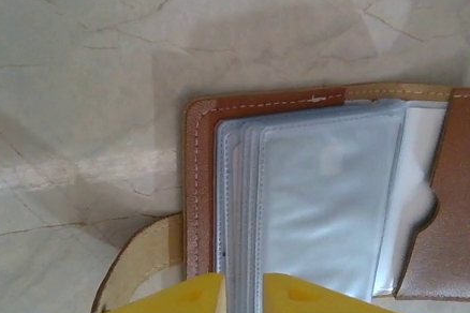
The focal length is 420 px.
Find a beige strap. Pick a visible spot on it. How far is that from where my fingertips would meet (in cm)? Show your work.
Where the fingertips would meet: pixel (244, 294), depth ~ 9.3 cm
Beige strap: pixel (152, 251), depth ~ 14.3 cm
Ahead = object depth - fingertip depth = 14.3 - 9.3 = 5.0 cm
Right of the fingertips ~ -3.1 cm
Down from the fingertips ~ 0.4 cm
Distance = sqrt(ahead**2 + right**2 + down**2) = sqrt(5.0**2 + (-3.1)**2 + 0.4**2) = 5.9 cm
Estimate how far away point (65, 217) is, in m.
0.129
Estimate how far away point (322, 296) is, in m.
0.076
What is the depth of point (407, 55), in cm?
15.5
